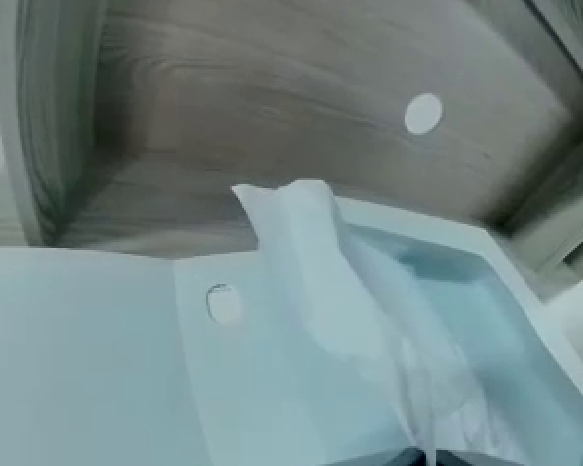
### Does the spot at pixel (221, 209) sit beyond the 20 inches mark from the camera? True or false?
false

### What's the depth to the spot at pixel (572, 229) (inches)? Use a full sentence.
In this image, the depth of the spot at pixel (572, 229) is roughly 13.7 inches.

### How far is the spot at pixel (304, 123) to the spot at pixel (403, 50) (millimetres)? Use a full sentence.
The actual distance between the spot at pixel (304, 123) and the spot at pixel (403, 50) is close to 118 millimetres.

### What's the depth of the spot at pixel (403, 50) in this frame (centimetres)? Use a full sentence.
The spot at pixel (403, 50) sits 26.9 centimetres from the camera.

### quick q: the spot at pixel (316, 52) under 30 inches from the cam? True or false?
true

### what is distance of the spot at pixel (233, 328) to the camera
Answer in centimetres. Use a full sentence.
The spot at pixel (233, 328) sits 18.8 centimetres from the camera.

